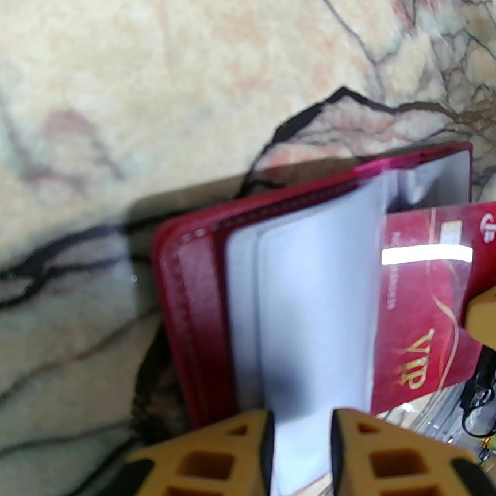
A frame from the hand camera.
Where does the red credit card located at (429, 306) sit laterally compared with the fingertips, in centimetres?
For the red credit card located at (429, 306): 5.1 cm right.
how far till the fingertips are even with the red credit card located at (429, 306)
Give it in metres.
Close to 0.038 m.
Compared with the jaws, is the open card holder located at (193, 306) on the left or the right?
The open card holder located at (193, 306)? left.
